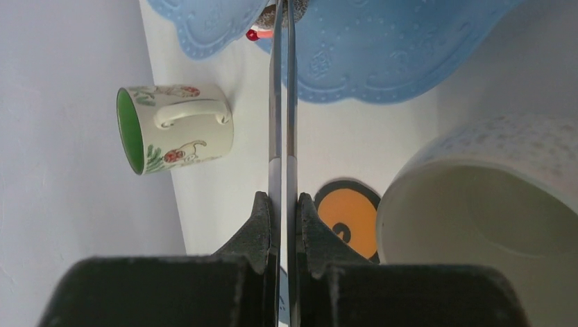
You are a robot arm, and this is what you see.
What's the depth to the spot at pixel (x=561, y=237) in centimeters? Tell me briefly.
About 14.6 cm from the camera.
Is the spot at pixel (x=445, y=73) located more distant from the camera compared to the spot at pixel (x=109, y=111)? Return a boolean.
False
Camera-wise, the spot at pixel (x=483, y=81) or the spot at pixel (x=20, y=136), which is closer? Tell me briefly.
Pretty sure it's the spot at pixel (x=483, y=81).
